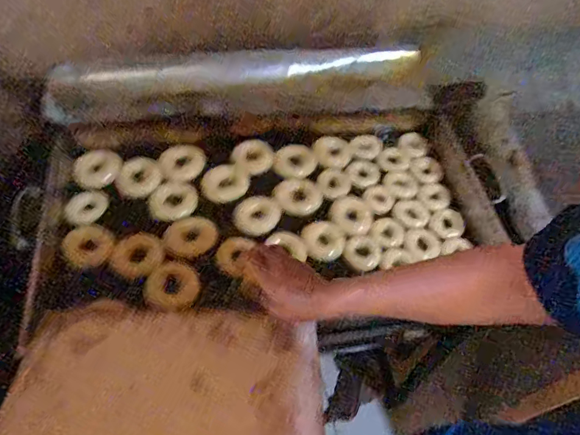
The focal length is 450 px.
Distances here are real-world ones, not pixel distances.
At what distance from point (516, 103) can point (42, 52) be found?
1050mm

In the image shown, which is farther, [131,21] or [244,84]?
[244,84]

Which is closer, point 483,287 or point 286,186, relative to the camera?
point 483,287

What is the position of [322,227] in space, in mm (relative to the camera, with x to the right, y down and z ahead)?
(67, 21, 920)

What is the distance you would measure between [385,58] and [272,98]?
0.951 ft

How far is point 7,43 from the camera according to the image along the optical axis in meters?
0.849

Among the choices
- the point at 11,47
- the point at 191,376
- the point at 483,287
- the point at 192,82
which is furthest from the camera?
the point at 192,82

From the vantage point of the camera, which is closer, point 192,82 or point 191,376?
point 191,376

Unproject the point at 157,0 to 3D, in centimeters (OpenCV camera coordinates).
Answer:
(-26.6, -43.5, 90.3)

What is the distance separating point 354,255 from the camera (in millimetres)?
895

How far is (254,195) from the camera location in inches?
38.46

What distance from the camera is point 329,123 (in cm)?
111.9

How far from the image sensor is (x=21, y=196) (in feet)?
2.662

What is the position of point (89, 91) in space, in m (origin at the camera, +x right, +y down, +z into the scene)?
(-0.417, -0.263, 0.934)

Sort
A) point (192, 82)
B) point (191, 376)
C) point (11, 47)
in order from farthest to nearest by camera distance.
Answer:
point (192, 82)
point (11, 47)
point (191, 376)

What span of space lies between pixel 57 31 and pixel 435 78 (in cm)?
83.2

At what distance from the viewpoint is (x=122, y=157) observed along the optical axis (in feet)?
3.217

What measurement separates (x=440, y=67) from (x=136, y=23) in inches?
26.77

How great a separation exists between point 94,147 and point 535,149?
974 millimetres

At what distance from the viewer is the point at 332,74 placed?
1068 millimetres

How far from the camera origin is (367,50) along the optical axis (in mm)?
1082

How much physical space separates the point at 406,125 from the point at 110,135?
69.8cm

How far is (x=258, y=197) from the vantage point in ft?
3.176
